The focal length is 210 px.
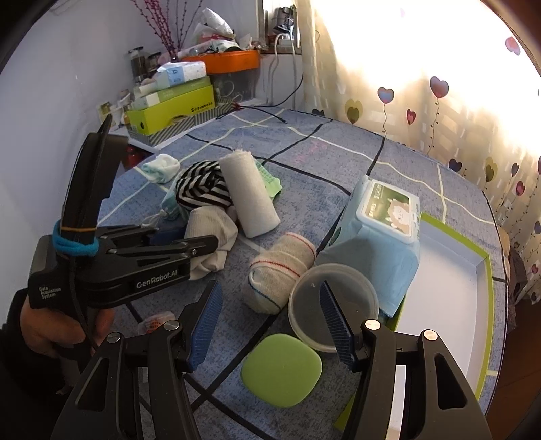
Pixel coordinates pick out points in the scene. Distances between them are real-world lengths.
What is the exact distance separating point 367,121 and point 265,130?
0.29 m

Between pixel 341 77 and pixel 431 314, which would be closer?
pixel 431 314

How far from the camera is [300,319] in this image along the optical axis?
0.14 metres

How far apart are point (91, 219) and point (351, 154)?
44.0 centimetres

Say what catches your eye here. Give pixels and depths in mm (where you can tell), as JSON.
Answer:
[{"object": "clear round lid", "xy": [354, 293]}, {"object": "small orange packet", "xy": [153, 323]}, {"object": "orange bin", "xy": [222, 62], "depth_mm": 502}, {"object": "green sponge", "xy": [280, 369], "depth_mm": 111}]

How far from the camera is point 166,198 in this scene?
262mm

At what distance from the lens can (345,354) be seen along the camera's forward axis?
0.07 m

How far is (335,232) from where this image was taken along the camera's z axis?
0.23 m

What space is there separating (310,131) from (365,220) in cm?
36.7

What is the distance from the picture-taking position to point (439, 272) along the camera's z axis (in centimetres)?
20.7

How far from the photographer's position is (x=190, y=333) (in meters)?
0.07

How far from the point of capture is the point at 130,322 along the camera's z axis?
0.581 feet

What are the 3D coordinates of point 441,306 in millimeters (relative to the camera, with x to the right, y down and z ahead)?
(209, 94, 177)

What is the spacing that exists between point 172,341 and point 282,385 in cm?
8.0

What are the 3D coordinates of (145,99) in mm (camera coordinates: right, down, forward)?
(-349, -367, 419)

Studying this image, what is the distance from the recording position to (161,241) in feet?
0.64

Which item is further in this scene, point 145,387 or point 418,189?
point 418,189

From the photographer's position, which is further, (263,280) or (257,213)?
(257,213)
